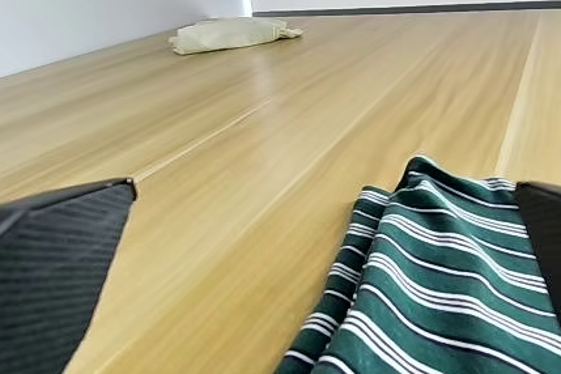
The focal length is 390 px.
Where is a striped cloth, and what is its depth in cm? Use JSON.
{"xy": [432, 332], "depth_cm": 17.0}
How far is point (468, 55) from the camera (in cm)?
51.4
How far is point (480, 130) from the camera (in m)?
0.34
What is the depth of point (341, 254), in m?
0.22
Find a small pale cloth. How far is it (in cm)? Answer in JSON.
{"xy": [208, 35], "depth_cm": 65.4}
